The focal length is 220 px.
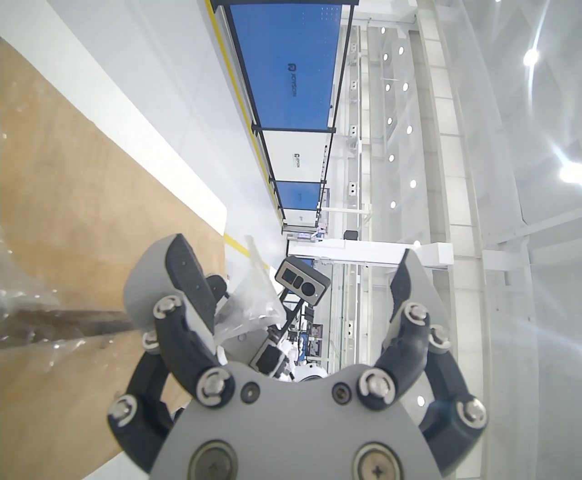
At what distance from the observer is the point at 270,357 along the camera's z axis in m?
0.232

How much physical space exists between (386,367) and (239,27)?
263.5 centimetres

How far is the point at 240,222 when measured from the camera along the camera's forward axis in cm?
287.3

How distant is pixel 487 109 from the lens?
4.178 metres

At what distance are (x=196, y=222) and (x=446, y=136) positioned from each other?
20.871 ft

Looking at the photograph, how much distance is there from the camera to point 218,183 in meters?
2.113

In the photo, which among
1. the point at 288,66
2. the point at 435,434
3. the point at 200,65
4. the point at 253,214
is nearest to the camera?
the point at 435,434

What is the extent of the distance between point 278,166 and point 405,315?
392.1 centimetres

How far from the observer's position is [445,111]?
500.3cm

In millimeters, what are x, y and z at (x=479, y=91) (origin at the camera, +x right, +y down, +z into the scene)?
(3934, -3221, 4330)

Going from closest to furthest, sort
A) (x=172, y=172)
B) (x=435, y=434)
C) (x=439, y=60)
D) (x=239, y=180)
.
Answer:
(x=435, y=434)
(x=172, y=172)
(x=239, y=180)
(x=439, y=60)

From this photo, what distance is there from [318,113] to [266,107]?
2.118 ft

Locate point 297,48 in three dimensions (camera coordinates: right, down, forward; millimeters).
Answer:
(-2, -1784, 1944)

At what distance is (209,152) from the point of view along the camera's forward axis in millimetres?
1879

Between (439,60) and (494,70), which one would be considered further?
(439,60)

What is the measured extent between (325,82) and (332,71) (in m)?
0.143

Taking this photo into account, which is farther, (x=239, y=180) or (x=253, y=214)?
(x=253, y=214)

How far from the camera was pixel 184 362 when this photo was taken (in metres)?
0.063

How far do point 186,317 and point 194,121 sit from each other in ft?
6.312

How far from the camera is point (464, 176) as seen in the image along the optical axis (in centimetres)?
476.3

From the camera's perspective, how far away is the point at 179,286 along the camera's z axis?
7.8 cm

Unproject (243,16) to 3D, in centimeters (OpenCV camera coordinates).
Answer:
(-45.2, -188.8, 171.5)

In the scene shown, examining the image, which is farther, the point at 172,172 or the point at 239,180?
the point at 239,180
